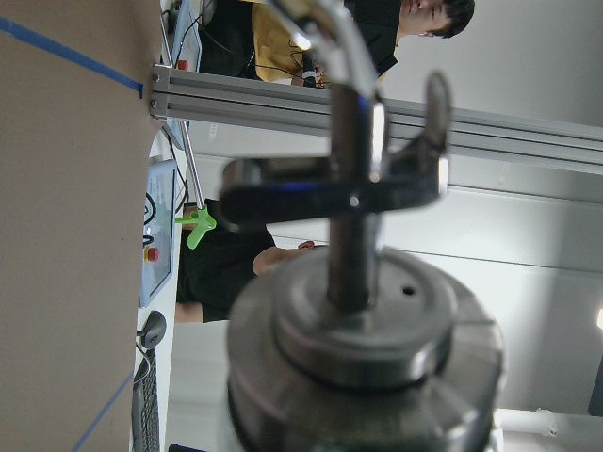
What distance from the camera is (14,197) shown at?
311 millimetres

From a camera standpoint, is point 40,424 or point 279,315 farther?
point 40,424

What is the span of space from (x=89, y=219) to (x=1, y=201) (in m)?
0.14

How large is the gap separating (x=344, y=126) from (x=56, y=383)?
41.3 centimetres

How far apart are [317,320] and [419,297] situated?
36 mm

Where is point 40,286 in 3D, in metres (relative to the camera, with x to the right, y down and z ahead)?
(-0.217, 0.052, 0.360)

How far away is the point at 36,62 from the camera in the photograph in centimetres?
31.8

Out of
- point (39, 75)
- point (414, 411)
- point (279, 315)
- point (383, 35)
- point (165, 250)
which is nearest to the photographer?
point (414, 411)

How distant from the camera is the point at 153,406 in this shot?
1.12 meters

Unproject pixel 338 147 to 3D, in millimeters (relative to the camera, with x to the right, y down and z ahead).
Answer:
(10, -22, 125)

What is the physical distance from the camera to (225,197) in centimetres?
11.6

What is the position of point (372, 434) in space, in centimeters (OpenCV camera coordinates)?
(1.9, 5.6, 11.6)

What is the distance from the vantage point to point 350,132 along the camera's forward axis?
0.12m

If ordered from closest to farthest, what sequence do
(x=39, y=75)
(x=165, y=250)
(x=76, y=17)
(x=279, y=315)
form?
(x=279, y=315)
(x=39, y=75)
(x=76, y=17)
(x=165, y=250)

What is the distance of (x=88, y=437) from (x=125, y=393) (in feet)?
0.40

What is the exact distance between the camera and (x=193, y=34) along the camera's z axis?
1060 mm

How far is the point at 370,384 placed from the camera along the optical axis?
124 millimetres

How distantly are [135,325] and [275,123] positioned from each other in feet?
1.15

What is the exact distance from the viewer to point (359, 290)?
0.14 m

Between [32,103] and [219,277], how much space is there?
1.34m

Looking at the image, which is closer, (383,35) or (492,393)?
(492,393)

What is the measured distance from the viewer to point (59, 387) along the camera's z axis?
1.365 feet

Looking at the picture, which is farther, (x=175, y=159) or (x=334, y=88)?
(x=175, y=159)
